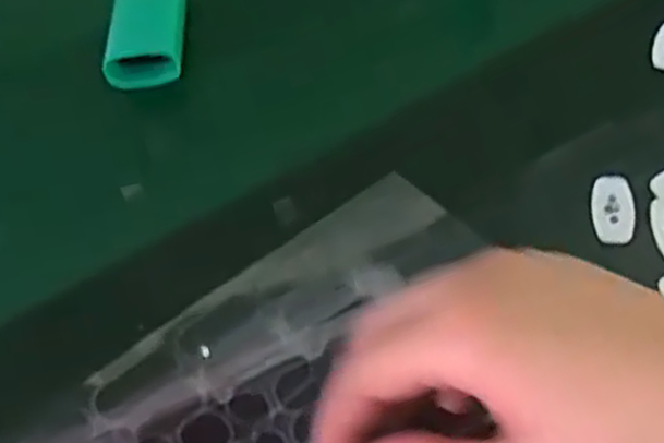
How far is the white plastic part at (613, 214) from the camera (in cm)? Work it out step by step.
Edge pixels: (611, 175), (614, 244)
Real span ≈ 2.9 cm
Span in pixels = √((614 − 611)² + (244 − 175)²) = 69 px
Focal length ≈ 850 px
Depth = focal length × real span ÷ span in pixels = 850 × 2.9 ÷ 69 = 35.7 cm
